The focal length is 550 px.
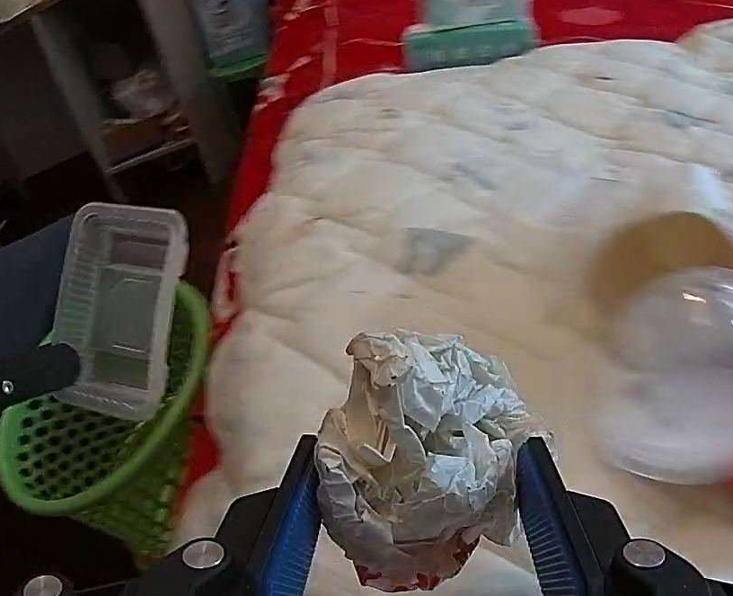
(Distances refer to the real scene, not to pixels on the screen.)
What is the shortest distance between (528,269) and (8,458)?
1.628 feet

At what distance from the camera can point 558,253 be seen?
314mm

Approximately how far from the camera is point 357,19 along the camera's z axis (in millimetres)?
819

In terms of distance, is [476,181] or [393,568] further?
[476,181]

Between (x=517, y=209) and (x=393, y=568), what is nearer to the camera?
(x=393, y=568)

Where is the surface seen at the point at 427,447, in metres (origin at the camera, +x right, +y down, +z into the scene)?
(0.013, 0.031, 0.113)

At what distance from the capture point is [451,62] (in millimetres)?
607

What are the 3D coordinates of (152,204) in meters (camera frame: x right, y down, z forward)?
(-0.704, -0.305, 1.698)

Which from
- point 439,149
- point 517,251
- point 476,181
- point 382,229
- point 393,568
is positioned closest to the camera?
point 393,568

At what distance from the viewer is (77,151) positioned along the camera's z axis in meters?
2.063

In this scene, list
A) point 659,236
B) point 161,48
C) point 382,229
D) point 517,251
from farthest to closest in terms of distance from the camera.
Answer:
point 161,48 > point 382,229 > point 517,251 > point 659,236

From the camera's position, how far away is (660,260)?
20.2cm

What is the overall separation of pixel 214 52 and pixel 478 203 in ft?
5.346

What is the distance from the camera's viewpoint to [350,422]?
0.386 feet

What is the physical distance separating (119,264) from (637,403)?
0.238 m

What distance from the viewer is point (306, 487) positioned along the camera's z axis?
0.337ft

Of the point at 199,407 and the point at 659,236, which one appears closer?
the point at 659,236

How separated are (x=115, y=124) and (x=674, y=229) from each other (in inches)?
68.80

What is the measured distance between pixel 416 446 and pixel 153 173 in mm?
1861

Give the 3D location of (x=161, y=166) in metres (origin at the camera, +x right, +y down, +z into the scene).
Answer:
(-0.684, -0.432, 1.709)

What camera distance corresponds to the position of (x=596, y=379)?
241mm

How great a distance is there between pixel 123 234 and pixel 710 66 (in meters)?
0.593

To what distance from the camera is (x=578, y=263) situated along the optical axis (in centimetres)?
30.5
